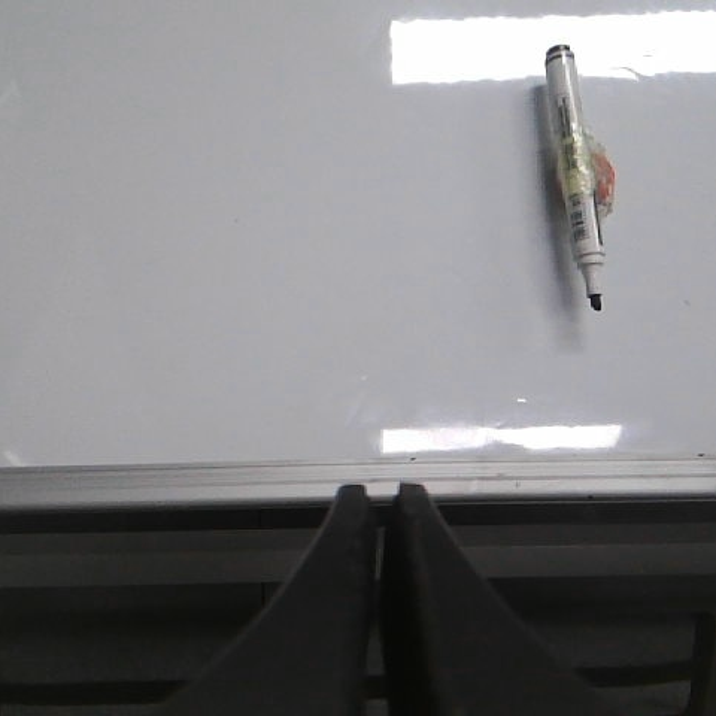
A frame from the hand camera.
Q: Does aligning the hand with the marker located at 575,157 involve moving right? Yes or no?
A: Yes.
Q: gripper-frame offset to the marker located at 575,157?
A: 9.7 cm right / 2.4 cm up / 26.2 cm forward.
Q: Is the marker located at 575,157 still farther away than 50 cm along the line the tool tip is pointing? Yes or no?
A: No.
